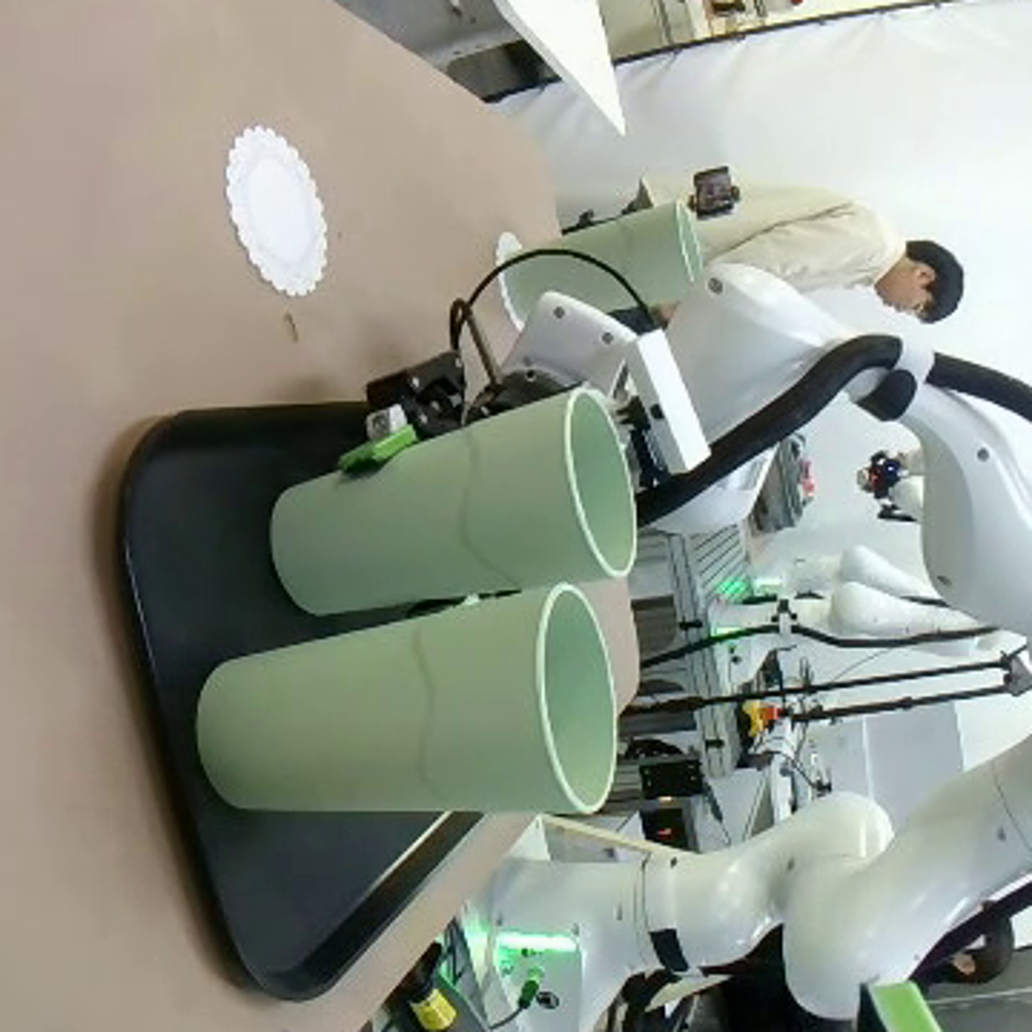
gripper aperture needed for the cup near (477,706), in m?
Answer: 0.070
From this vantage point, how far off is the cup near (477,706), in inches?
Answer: 13.8
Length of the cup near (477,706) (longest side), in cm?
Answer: 16.8
